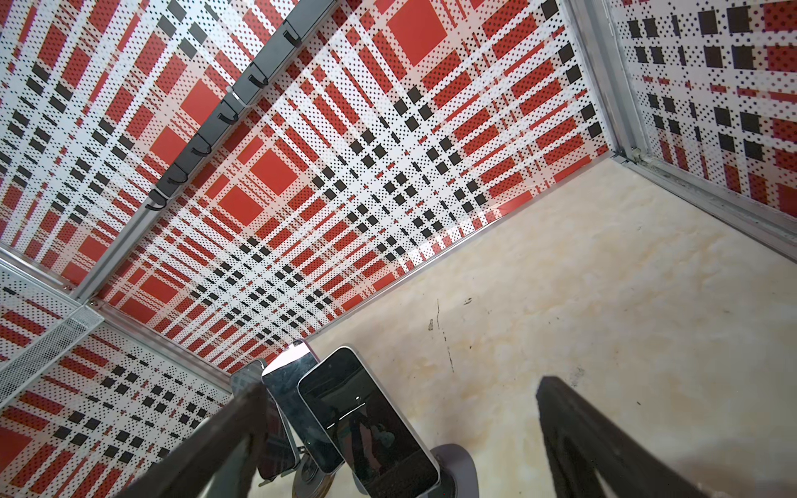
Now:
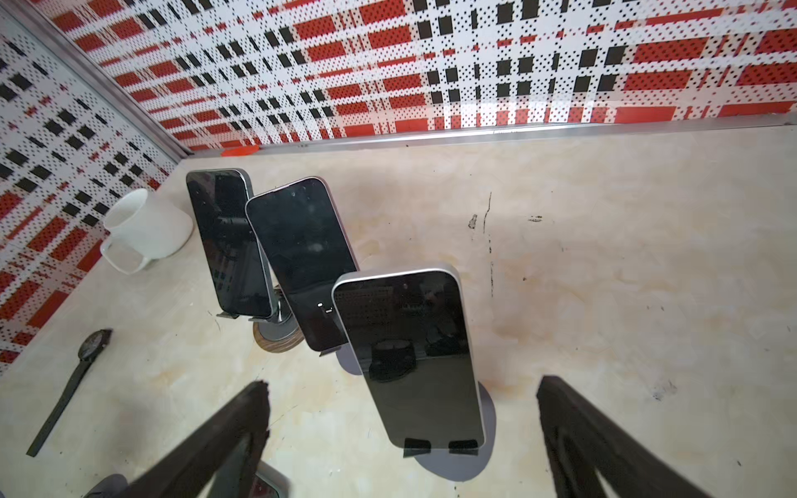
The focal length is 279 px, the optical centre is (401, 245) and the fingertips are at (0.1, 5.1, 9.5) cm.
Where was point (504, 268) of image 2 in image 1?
[456, 347]
